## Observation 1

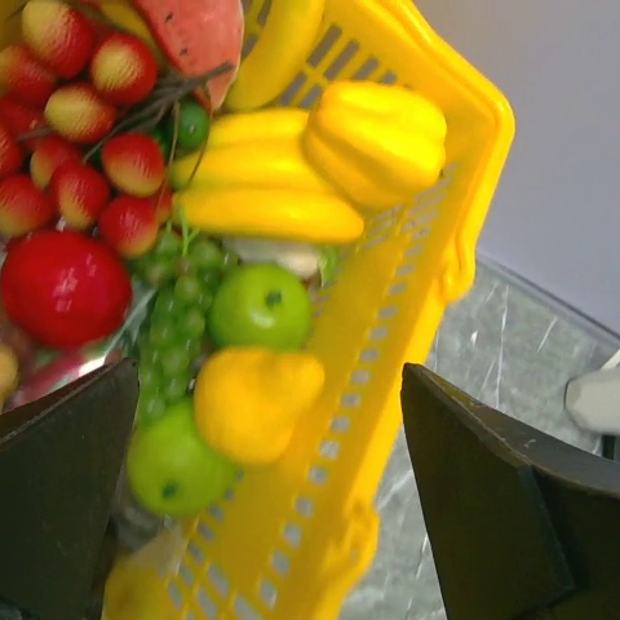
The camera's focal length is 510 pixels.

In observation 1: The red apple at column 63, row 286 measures 0.075 m across.
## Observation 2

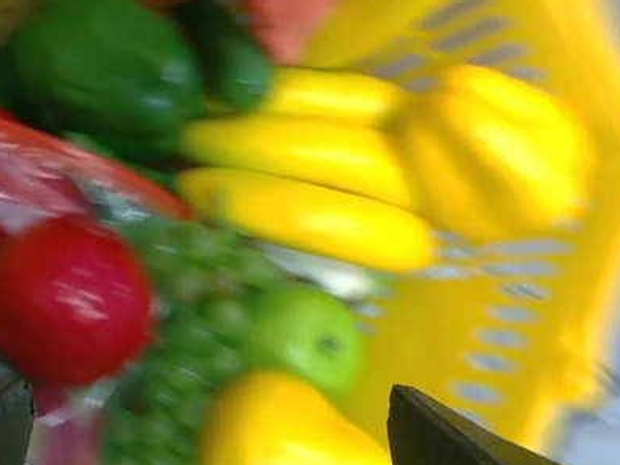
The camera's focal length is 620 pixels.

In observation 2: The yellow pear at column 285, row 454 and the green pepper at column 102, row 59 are 0.199 m apart.
